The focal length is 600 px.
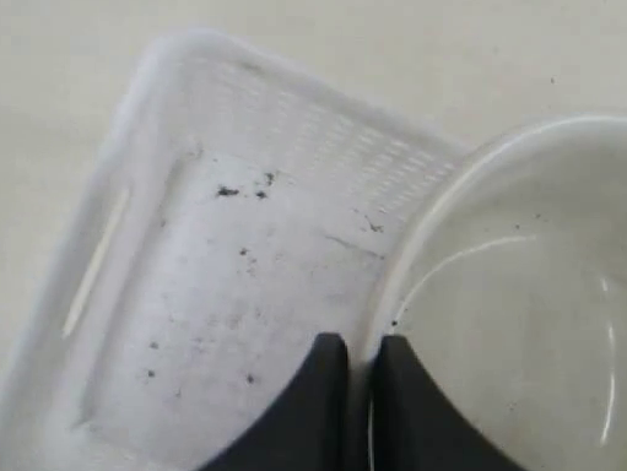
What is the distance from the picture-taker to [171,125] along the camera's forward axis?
0.877 feet

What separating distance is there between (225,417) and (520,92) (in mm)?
212

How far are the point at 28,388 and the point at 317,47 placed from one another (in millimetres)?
190

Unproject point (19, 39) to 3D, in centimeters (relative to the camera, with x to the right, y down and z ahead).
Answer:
(-12.2, -8.1, 25.9)

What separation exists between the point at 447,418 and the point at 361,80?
0.226 meters

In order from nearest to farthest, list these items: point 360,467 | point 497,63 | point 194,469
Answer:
point 360,467
point 194,469
point 497,63

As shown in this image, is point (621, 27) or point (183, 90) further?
point (621, 27)

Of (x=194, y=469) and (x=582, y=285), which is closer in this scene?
(x=582, y=285)

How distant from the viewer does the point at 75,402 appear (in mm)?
247

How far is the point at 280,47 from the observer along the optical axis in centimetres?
28.1

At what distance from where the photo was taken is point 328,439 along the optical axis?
0.258 feet

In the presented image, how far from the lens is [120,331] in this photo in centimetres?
25.3

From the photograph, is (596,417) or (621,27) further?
(621,27)

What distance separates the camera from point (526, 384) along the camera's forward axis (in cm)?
15.2

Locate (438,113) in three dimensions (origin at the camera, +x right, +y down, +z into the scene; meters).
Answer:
(0.061, -0.060, 0.294)

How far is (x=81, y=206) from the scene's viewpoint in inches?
10.08

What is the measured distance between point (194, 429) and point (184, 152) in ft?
0.385

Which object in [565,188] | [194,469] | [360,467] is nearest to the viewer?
[360,467]

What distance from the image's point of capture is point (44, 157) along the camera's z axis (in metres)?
0.256

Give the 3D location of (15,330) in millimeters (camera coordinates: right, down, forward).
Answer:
(-116, 37, 246)

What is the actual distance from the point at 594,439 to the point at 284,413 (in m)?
0.107

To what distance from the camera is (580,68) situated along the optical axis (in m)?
0.312

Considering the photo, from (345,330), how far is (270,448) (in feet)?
0.646
